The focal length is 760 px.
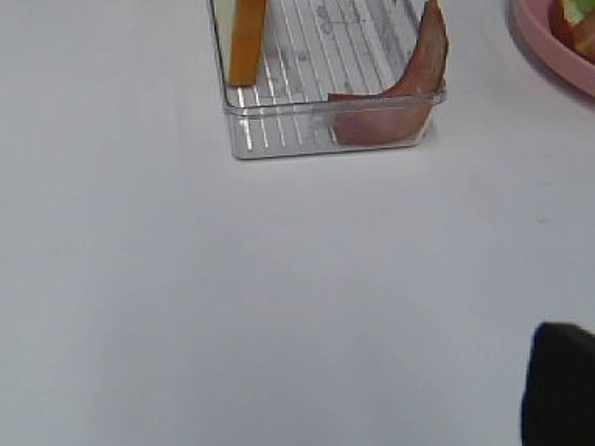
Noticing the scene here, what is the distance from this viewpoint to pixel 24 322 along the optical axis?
0.401 meters

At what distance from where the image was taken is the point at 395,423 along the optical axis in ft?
1.272

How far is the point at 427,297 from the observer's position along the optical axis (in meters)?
0.433

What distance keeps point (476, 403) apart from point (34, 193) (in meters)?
0.274

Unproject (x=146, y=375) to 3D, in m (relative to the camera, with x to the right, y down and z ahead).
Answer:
(-0.077, 0.077, 0.389)

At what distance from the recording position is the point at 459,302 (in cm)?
43.4

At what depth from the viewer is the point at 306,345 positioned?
1.340 ft

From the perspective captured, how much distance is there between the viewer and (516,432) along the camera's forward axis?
0.391 metres

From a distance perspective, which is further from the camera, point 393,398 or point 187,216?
point 187,216

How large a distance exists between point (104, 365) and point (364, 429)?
0.133 meters

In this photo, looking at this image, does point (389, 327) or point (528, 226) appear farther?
point (528, 226)

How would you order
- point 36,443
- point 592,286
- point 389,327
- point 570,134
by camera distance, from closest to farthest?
point 36,443
point 389,327
point 592,286
point 570,134

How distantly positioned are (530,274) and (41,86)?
0.334 m

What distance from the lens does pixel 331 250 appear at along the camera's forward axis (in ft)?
1.468

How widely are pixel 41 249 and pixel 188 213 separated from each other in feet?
0.290

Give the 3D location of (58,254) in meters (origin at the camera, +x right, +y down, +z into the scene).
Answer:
(-0.137, 0.018, 0.429)

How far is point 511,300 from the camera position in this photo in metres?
0.437

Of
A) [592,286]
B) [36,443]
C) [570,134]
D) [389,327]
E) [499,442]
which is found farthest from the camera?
[570,134]

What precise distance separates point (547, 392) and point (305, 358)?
0.289 metres

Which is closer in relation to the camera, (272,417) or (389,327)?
(272,417)

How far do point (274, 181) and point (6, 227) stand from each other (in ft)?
0.535

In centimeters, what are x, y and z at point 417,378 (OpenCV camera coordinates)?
(6.0, 7.8, 40.3)

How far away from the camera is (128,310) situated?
41.1cm
